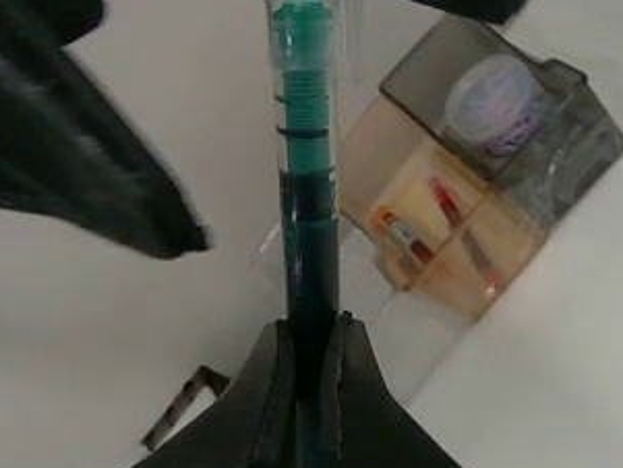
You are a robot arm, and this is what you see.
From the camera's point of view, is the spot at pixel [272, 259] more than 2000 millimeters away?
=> no
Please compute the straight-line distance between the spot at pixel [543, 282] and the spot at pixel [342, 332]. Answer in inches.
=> 14.5 inches
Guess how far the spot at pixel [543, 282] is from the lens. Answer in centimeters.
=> 47.8 centimeters
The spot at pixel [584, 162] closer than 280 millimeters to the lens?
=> no
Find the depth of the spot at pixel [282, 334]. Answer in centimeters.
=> 13.4 centimeters
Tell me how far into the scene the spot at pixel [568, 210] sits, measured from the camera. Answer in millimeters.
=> 487 millimeters
